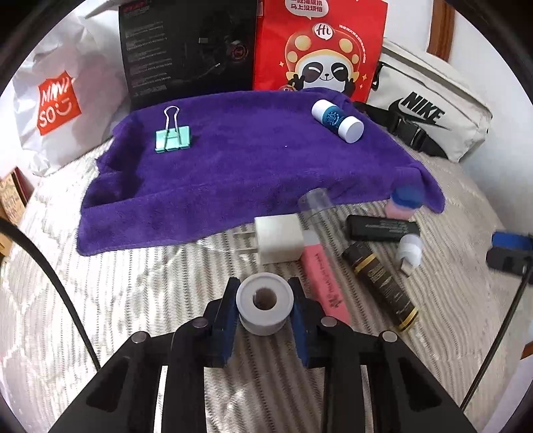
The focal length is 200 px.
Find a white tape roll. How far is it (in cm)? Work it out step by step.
Pixel: (265, 298)
Edges: (238, 310), (293, 296)
Apparent size = sqrt((293 - 238)**2 + (310 - 296)**2) = 57 px
True size ~ 2.7 cm
Distance = focal length * true size / apparent size = 200 * 2.7 / 57 = 9.5 cm
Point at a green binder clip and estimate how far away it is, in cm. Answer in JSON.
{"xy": [173, 139], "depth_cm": 20.2}
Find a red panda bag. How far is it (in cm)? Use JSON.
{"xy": [337, 62], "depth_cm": 24.2}
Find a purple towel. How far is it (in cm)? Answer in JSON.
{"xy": [260, 151], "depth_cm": 21.0}
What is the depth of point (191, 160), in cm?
19.8
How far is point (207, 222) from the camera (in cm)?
14.1
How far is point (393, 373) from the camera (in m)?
0.045
